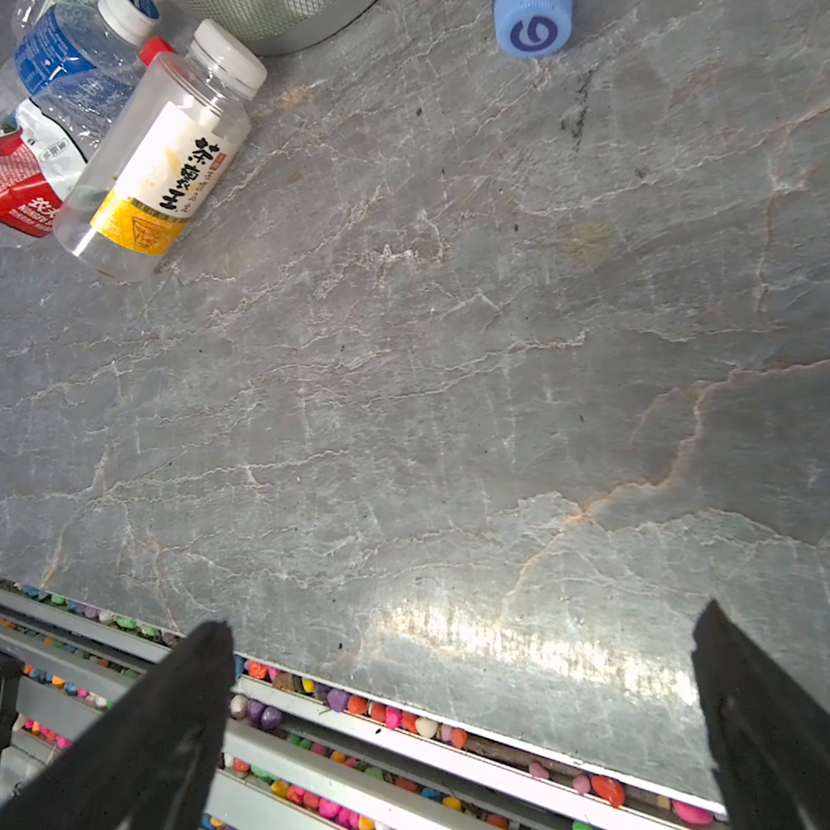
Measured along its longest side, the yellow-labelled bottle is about 152mm.
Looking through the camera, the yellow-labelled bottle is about 301mm away.
